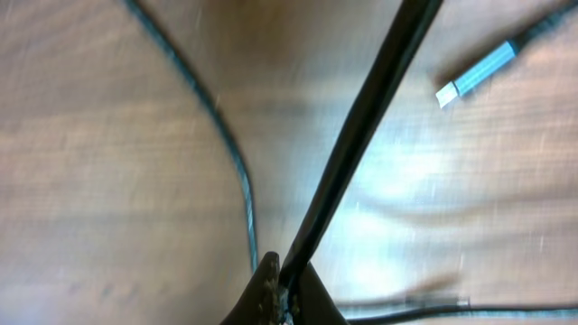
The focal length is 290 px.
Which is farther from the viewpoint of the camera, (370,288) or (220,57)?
(370,288)

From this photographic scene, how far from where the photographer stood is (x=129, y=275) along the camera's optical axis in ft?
0.81

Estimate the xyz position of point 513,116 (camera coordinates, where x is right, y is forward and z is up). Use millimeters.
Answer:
(93, 121, 19)

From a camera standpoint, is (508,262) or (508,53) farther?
(508,262)

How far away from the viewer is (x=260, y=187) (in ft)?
0.54

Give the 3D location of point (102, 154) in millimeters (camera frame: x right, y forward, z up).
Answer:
(-104, 162, 5)

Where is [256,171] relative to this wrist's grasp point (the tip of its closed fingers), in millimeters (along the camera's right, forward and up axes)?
(-17, 62, 29)

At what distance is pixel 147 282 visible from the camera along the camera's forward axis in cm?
25.1

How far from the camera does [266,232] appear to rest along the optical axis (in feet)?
0.62

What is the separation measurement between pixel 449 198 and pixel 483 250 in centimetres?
5.3

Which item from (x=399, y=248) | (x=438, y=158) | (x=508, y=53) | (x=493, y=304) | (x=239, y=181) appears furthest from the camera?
(x=493, y=304)

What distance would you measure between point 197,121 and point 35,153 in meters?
0.11

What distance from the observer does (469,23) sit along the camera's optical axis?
101 mm

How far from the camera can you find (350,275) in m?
0.21

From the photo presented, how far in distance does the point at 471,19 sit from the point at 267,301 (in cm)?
11.1

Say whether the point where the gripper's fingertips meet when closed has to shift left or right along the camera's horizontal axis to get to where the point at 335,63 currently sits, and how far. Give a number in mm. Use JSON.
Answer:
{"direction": "right", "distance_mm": 19}

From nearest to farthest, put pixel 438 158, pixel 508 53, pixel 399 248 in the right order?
1. pixel 508 53
2. pixel 438 158
3. pixel 399 248

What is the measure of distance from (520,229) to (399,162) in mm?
86

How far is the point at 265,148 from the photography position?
0.15m

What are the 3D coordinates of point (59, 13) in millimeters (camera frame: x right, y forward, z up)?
(-92, 116, 60)

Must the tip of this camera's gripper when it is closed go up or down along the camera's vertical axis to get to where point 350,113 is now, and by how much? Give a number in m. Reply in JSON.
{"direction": "up", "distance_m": 0.055}

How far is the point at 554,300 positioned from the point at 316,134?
0.21m

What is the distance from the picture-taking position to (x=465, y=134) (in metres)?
0.13

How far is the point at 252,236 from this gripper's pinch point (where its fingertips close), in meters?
0.10

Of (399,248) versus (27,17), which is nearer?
(27,17)

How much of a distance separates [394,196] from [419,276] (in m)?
0.08

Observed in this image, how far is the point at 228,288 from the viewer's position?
24.1 centimetres
